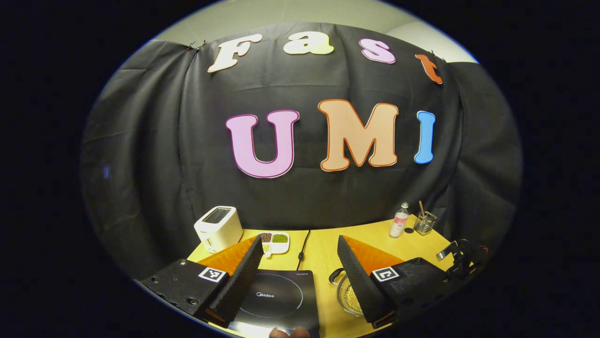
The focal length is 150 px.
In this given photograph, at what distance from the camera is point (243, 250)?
4.29 inches

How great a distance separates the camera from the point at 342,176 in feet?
1.952

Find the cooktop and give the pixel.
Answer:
(277,300)

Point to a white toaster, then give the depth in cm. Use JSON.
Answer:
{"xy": [218, 227], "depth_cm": 44.2}

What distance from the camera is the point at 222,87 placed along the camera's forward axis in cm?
50.5

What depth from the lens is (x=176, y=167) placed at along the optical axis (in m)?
0.541

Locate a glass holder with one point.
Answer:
(425, 223)

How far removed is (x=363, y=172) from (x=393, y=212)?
36.4 cm

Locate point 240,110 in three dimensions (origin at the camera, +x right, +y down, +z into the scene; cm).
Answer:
(-24.6, -28.6, 52.9)

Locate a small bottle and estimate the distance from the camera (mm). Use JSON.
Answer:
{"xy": [399, 220], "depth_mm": 496}

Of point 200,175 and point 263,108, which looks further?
point 200,175

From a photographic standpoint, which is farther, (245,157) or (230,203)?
(230,203)

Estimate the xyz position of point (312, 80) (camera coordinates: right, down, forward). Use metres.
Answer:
(0.047, -0.406, 0.482)

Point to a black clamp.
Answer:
(462, 258)

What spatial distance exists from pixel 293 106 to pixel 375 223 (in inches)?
29.12

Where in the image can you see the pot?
[345,294]

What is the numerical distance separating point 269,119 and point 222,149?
0.825ft

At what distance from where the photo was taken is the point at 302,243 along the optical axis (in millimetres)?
572

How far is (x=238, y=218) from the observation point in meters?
0.616

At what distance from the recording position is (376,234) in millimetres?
578

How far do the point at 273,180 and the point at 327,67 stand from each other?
0.583m

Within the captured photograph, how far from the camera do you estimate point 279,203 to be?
0.643m
